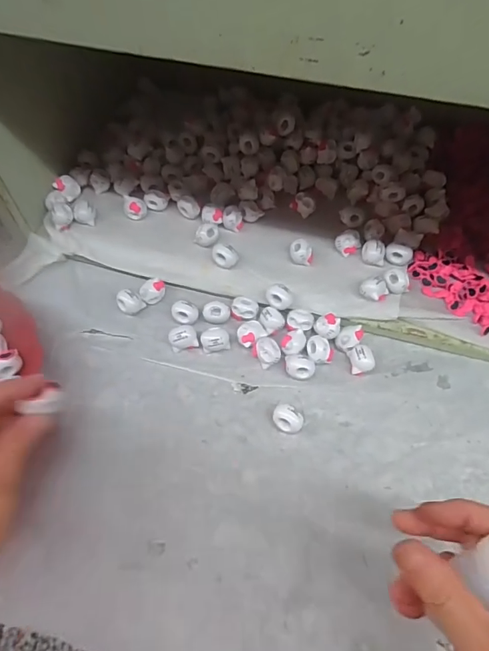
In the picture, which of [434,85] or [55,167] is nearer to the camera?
[434,85]

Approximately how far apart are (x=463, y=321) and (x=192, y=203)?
0.958ft

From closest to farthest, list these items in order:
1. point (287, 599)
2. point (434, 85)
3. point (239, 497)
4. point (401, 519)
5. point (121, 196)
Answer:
point (434, 85) → point (401, 519) → point (287, 599) → point (239, 497) → point (121, 196)

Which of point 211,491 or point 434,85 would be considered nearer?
point 434,85

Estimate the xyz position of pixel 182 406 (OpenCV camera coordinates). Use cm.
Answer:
(-5.4, 7.0, 38.1)

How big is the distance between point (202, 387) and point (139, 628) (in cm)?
18.1

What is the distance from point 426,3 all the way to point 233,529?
34.0cm

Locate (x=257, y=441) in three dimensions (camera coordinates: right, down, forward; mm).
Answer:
(11, 97, 365)

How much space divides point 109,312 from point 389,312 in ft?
0.882

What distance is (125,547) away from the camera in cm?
32.3

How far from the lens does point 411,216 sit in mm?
459

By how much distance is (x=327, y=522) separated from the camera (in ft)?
1.090

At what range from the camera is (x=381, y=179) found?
0.472 metres

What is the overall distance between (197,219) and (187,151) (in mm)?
95

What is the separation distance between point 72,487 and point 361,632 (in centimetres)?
23.0

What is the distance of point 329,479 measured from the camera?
34.9 centimetres

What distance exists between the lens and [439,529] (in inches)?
9.74

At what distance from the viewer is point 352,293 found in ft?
1.377

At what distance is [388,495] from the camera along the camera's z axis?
34.0cm

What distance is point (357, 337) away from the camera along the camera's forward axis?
1.312 feet

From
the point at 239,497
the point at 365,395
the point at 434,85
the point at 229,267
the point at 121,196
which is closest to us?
the point at 434,85

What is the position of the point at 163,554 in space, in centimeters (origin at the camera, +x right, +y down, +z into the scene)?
(-6.0, 16.8, 32.2)

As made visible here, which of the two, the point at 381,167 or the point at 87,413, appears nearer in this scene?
the point at 87,413
